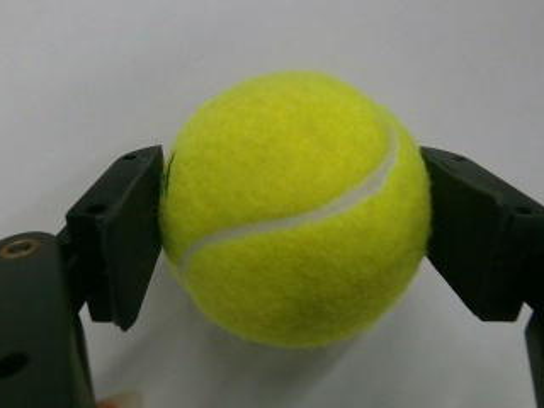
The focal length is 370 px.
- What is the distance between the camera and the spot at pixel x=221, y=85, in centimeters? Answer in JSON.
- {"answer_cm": 14.8}
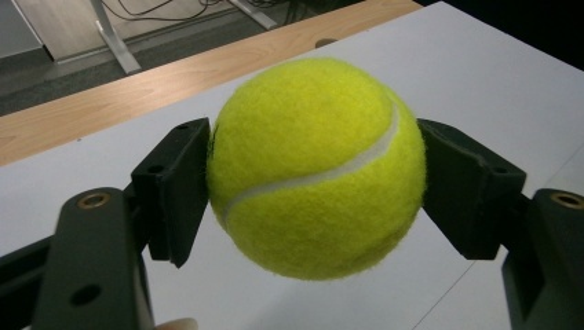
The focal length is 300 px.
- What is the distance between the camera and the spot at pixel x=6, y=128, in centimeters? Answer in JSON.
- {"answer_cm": 31.5}
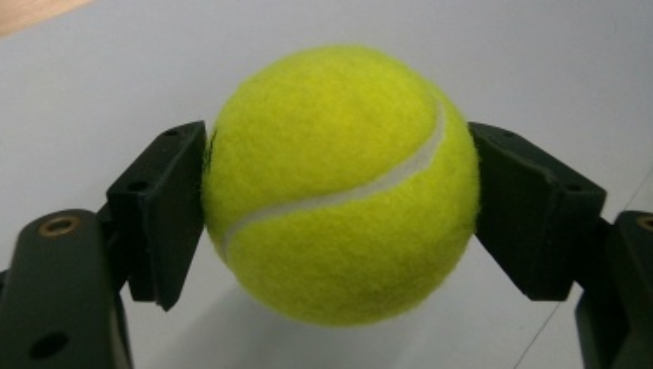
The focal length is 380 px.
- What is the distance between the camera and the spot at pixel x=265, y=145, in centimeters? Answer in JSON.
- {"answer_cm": 6.4}
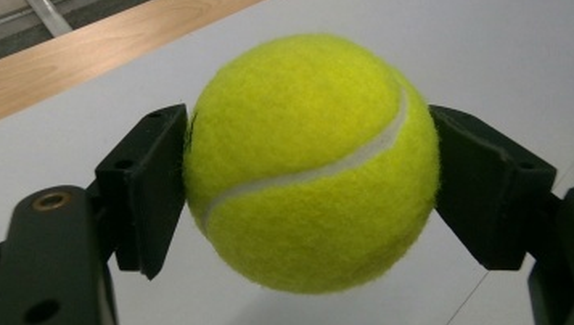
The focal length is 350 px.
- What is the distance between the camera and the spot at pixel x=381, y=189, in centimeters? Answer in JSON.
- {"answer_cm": 6.4}
